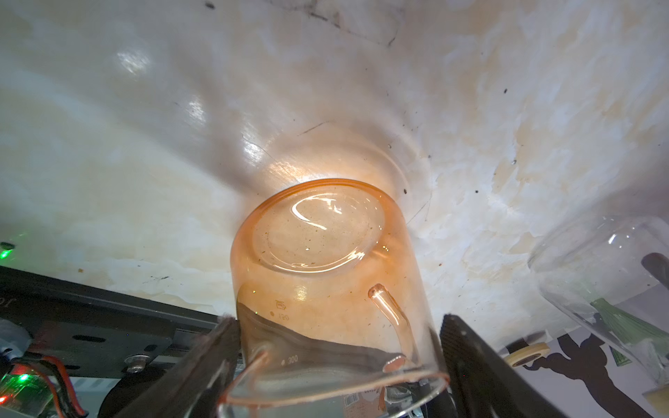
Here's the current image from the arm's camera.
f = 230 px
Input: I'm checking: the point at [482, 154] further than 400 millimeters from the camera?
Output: No.
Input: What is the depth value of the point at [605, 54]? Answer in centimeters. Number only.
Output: 12.0
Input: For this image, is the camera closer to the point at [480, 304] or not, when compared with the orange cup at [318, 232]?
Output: No.
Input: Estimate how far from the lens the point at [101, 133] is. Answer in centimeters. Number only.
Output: 9.1
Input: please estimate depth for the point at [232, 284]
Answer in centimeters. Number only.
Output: 16.5
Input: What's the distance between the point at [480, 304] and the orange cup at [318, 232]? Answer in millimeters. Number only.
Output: 277
